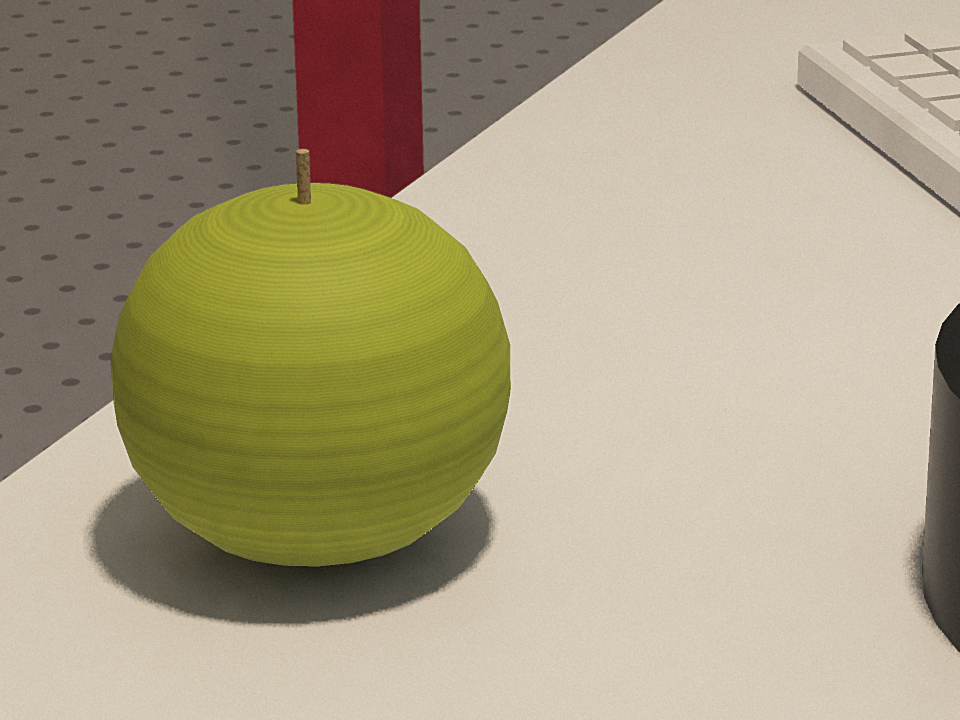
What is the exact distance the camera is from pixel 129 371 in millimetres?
514

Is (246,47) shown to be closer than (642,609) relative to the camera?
No

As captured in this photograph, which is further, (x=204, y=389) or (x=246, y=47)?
(x=246, y=47)

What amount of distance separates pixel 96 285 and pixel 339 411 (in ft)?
7.056

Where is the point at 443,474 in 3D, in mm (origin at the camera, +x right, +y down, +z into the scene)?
(-7, 21, 512)

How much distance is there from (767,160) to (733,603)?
244 mm

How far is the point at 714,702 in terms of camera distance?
48.9 cm

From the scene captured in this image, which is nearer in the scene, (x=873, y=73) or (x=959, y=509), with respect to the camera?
(x=959, y=509)

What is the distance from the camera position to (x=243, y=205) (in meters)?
0.522

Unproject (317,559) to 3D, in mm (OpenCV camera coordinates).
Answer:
(-31, 38, 518)

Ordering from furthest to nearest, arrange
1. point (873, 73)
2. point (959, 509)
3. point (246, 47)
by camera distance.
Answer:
point (246, 47) → point (873, 73) → point (959, 509)

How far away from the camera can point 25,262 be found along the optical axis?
2674 millimetres

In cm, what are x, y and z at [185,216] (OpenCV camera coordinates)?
(-29.7, -14.5, 278.1)

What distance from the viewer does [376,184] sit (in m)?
2.012

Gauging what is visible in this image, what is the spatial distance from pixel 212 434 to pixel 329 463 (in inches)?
0.86

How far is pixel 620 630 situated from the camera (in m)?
0.513

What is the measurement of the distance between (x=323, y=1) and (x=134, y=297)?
4.834 ft

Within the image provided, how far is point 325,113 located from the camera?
2.008 m

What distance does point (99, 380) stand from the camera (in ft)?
7.942

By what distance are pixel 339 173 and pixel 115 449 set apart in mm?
1446

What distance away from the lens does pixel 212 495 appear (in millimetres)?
507

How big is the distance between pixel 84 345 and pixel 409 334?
2.018 m

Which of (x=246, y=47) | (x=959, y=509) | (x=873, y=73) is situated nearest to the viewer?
(x=959, y=509)
